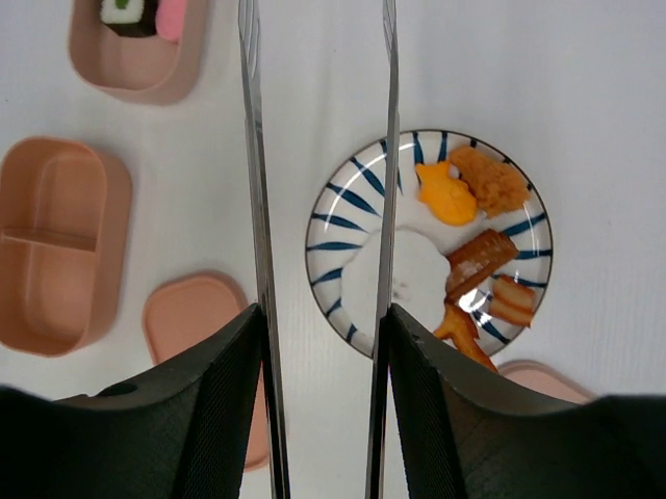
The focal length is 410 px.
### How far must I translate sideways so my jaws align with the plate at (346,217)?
The arm's lateral step to align the jaws with the plate is 1.6 cm to the right.

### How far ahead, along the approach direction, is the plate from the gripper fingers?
Along the gripper's pointing direction, the plate lies ahead of the fingertips by 17.1 cm.

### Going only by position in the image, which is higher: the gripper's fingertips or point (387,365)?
In the image, the gripper's fingertips appear higher than point (387,365).

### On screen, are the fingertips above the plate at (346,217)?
No.

